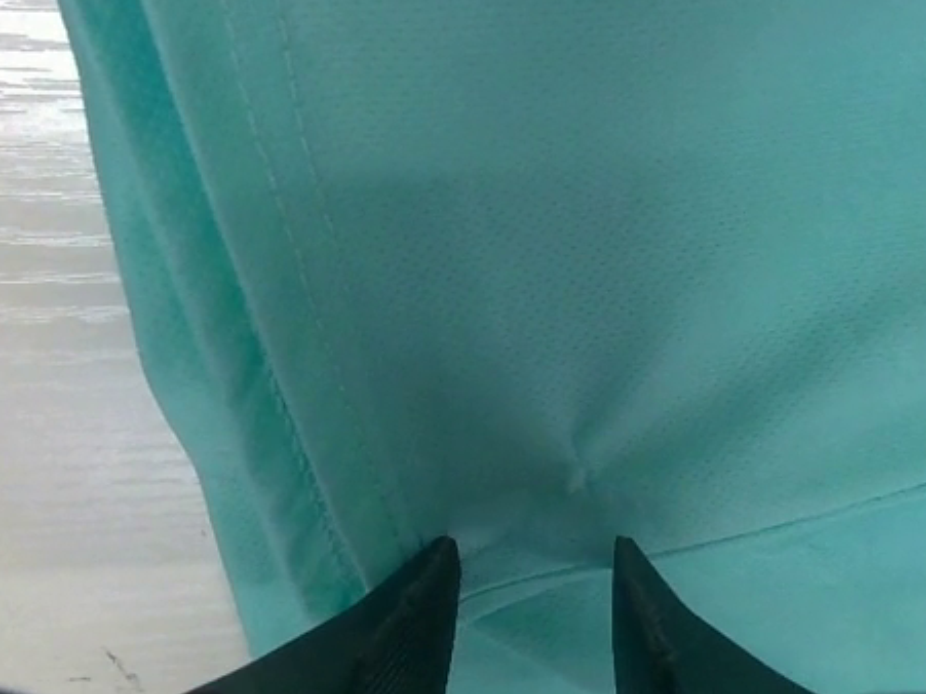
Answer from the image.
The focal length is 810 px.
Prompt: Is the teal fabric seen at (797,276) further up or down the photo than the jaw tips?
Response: up

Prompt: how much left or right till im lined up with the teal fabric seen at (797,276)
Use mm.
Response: 46 right

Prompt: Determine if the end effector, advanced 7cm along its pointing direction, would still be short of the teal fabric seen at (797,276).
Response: no

